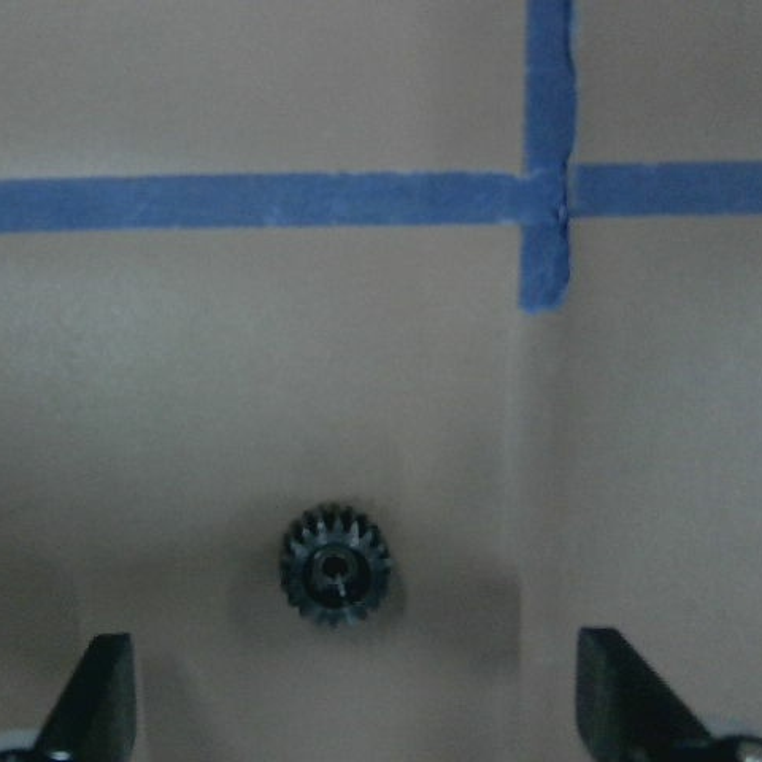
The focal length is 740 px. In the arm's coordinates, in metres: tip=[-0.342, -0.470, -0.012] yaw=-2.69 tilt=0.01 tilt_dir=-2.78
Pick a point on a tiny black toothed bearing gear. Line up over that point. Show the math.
Tiny black toothed bearing gear: at (337, 562)
Spot straight below the gripper: (350, 647)
Offset right in the picture ≈ -0.003 m
Offset up in the picture ≈ 0.023 m
Picture right, in the arm's axes = (cos(yaw), sin(yaw)) = (cos(-2.69), sin(-2.69)) = (-0.900, -0.436)
Picture up, in the arm's axes = (-sin(yaw), cos(yaw)) = (0.436, -0.900)
Move = offset right × picture right + offset up × picture up = -0.003 × (-0.900, -0.436) + 0.023 × (0.436, -0.900) = (0.013, -0.019) m
Target = tip + move = (-0.342, -0.470) + (0.013, -0.019) = (-0.329, -0.489) m
Distance to move = √(0.013² + (-0.019)²) = 0.023 m
Lined up already (within 0.02 m)? 0.023 ≥ 0.02, so no
